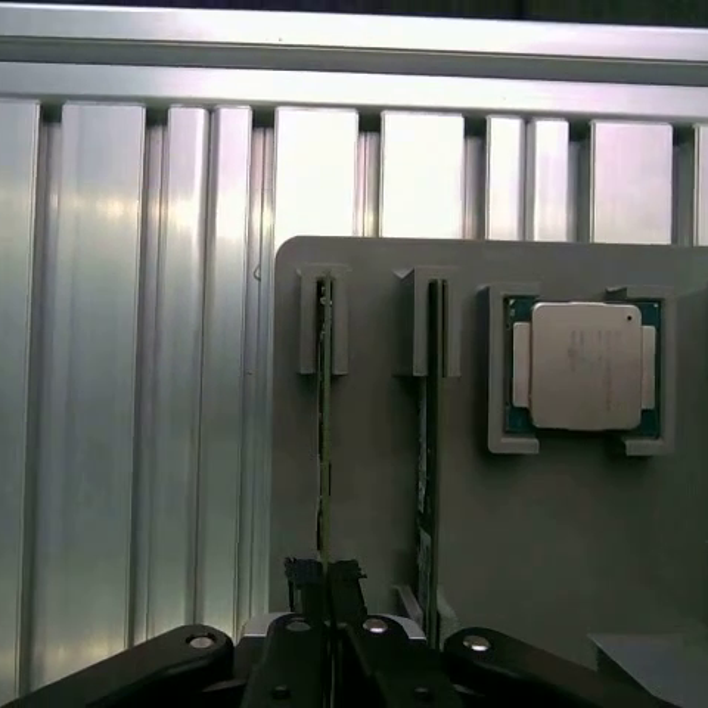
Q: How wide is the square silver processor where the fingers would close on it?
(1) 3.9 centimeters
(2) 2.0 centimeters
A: (1) 3.9 centimeters
